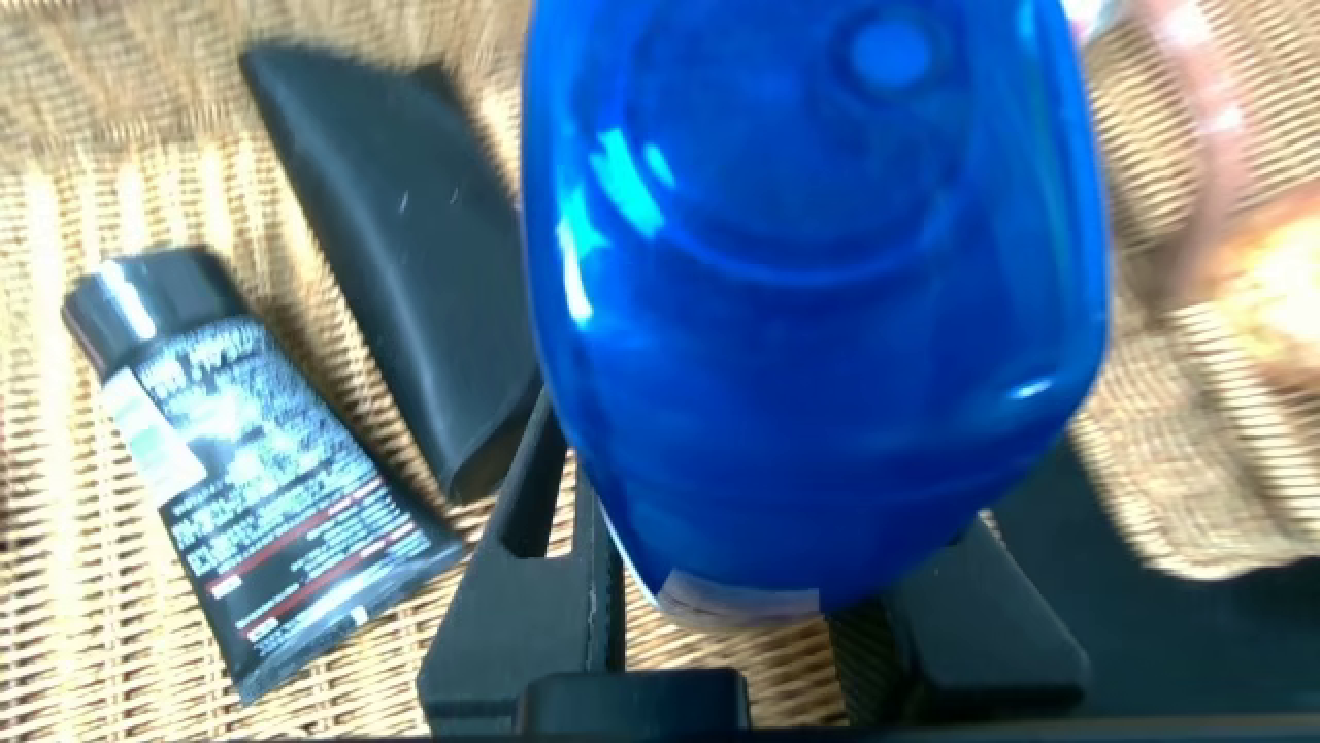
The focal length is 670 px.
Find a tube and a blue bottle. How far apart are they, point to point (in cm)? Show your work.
Tube: at (248, 463), depth ≈ 19.7 cm
Blue bottle: at (815, 310), depth ≈ 5.1 cm
Difference across the image ≈ 13.5 cm
Depth difference = 19.7 − 5.1 = 14.6 cm
Straight-line distance = √(difference across the image² + depth difference²) = √(13.5² + 14.6²) = 19.9 cm
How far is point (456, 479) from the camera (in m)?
0.20
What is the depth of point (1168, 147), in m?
0.28
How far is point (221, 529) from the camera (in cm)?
19.6
